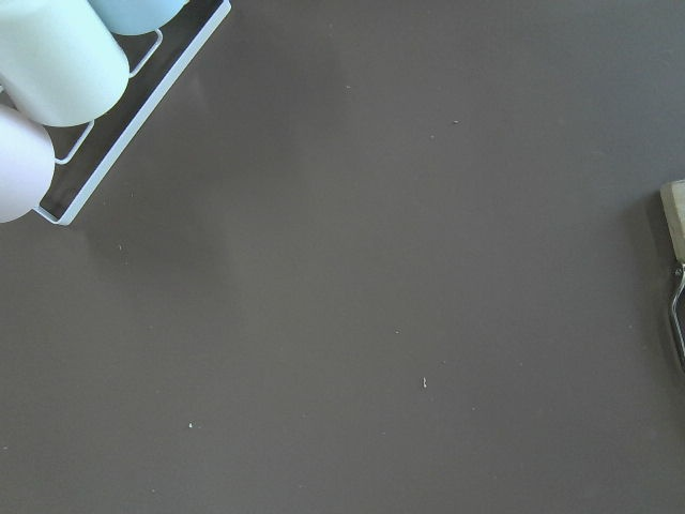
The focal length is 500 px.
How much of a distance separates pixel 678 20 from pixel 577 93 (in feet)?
0.331

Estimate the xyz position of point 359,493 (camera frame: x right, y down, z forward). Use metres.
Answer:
(0.012, 0.180, 0.384)

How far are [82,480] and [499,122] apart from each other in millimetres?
432

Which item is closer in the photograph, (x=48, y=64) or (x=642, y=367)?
(x=48, y=64)

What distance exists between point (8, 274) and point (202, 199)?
0.168 metres

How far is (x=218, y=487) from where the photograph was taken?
15.24 inches

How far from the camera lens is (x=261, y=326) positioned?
1.284 ft

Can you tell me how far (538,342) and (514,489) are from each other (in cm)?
11.5

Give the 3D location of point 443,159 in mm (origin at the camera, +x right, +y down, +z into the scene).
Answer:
(79, -80, 394)

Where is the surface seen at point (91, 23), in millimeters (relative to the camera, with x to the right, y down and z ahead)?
(-146, -138, 288)

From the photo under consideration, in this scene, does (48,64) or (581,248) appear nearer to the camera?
(48,64)

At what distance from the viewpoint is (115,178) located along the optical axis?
0.399 metres

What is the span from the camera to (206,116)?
0.400m

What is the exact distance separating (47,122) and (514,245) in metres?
0.336

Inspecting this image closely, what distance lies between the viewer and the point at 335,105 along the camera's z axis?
1.304 ft

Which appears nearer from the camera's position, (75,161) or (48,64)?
(48,64)

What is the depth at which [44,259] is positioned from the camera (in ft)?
1.306

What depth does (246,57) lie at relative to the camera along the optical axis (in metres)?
0.401

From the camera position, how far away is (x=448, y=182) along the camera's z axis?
15.46 inches

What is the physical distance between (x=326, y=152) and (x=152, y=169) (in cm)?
14.0

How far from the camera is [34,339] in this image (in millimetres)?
396
